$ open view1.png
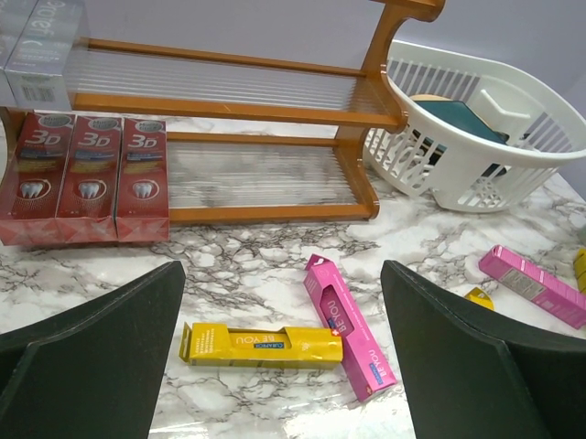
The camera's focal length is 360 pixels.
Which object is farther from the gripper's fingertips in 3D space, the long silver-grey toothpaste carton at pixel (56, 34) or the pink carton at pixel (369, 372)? long silver-grey toothpaste carton
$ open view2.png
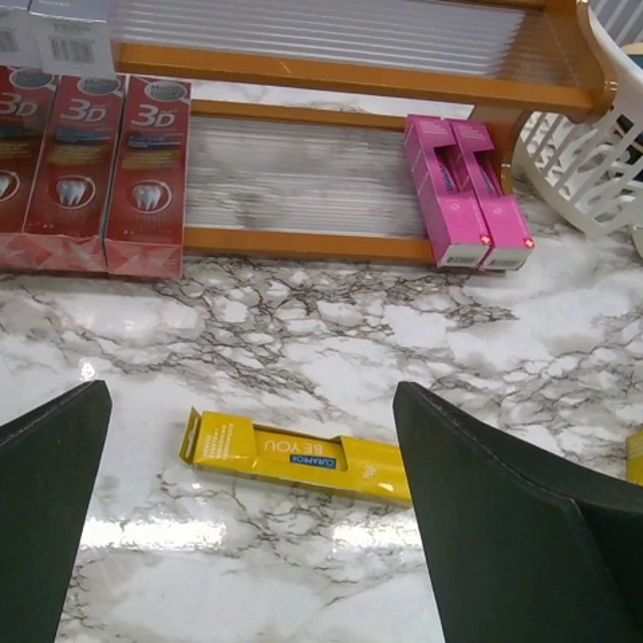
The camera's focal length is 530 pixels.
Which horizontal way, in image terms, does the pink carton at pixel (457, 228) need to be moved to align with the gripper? left
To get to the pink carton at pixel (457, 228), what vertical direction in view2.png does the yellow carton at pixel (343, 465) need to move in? up
